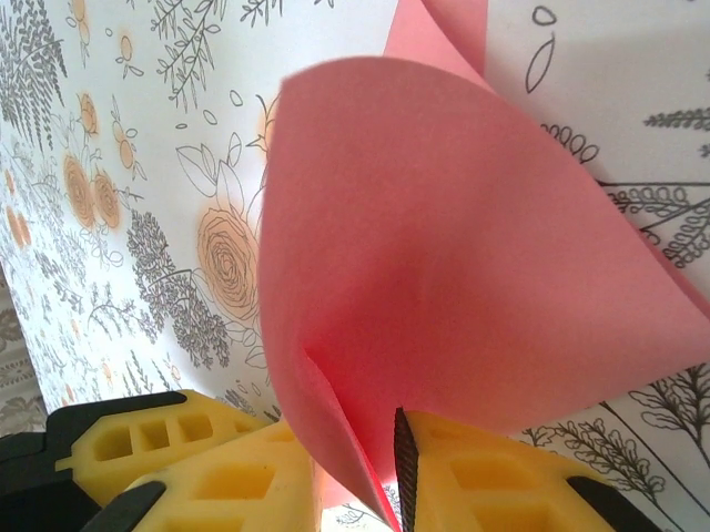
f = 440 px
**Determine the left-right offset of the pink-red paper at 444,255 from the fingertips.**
right 14 millimetres

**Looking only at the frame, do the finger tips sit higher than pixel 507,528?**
yes

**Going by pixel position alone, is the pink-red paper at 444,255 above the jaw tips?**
yes

